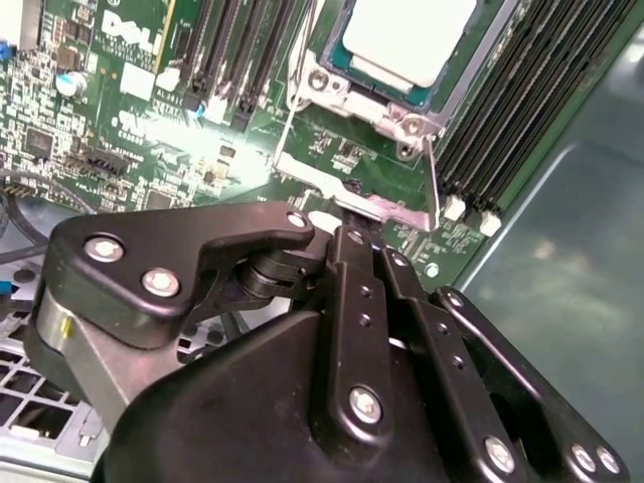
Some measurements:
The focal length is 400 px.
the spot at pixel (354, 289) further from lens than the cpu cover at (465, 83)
no
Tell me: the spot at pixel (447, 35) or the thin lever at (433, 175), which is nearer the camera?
the spot at pixel (447, 35)
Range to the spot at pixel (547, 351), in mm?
approx. 153 millimetres
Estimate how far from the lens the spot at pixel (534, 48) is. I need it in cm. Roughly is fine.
approx. 17 centimetres
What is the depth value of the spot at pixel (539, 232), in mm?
approx. 181 millimetres
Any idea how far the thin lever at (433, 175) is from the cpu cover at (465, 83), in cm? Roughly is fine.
approx. 4 centimetres
